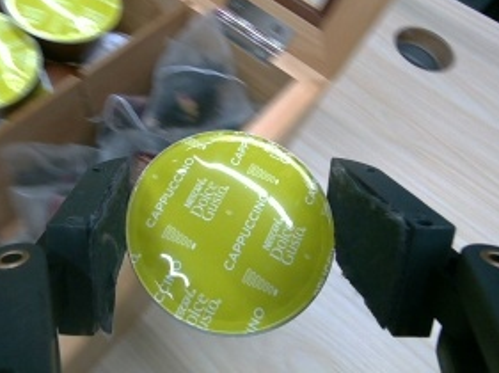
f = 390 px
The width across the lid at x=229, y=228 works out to 0.045 m.
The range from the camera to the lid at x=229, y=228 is 0.083 m.
